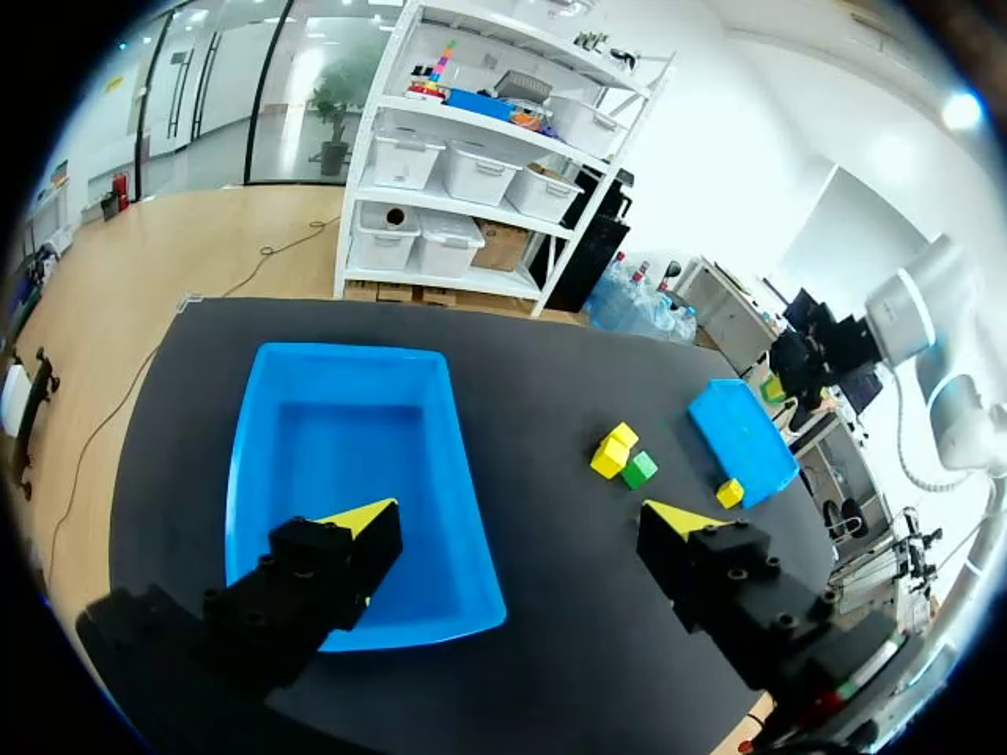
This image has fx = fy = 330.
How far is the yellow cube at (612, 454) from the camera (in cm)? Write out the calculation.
Physical size ≈ 4.3 cm
Edges: (600, 474), (621, 442)
Size in pixels = √((621 − 600)² + (474 − 442)²) = 38 px
Depth = focal length × physical size / size in pixels = 330 × 4.3 / 38 = 37.3 cm
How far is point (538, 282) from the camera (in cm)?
191.4
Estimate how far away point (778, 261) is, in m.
2.490
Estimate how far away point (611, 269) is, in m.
1.961
